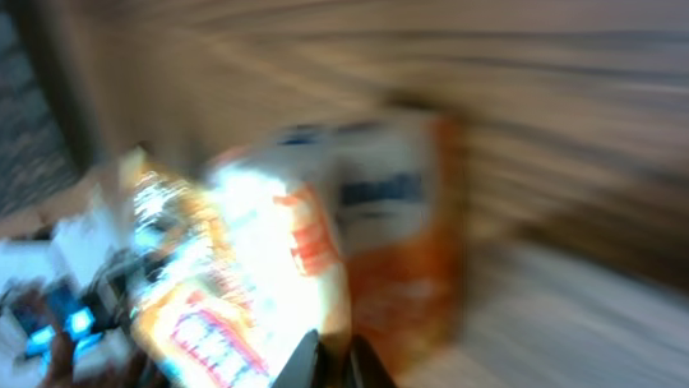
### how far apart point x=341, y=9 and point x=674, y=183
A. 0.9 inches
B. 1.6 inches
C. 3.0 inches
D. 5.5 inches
C

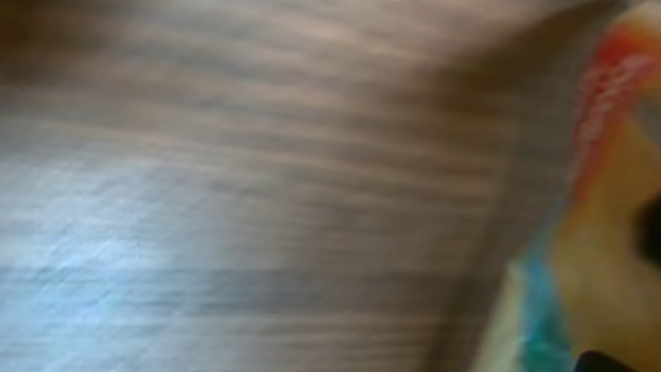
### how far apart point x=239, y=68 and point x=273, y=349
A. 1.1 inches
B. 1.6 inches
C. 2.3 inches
C

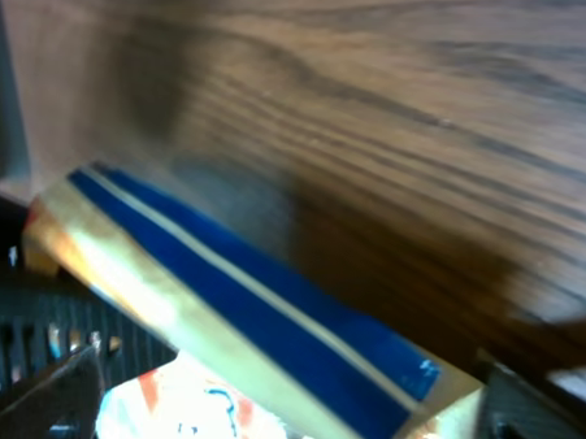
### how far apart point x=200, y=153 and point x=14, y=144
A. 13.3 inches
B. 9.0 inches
A

